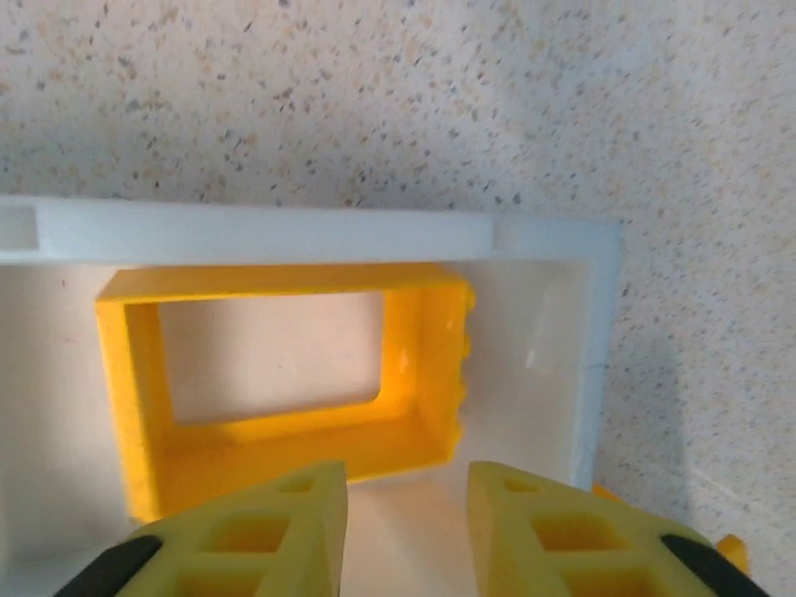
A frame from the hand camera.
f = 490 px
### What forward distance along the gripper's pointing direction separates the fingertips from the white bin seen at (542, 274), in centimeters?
6.0

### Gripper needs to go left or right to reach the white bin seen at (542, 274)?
right

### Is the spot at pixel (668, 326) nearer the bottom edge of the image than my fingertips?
no

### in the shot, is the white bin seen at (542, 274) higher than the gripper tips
yes

